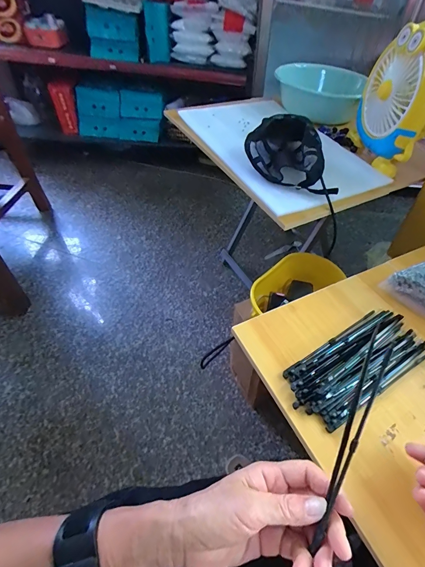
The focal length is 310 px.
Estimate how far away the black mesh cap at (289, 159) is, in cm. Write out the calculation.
Edge pixels: (285, 114), (286, 186)
Physical size ≈ 16.0 cm
Apparent size = sqrt((286 - 285)^2 + (186 - 114)^2) = 72 px
Distance = focal length * physical size / apparent size = 310 * 16.0 / 72 = 68.9 cm
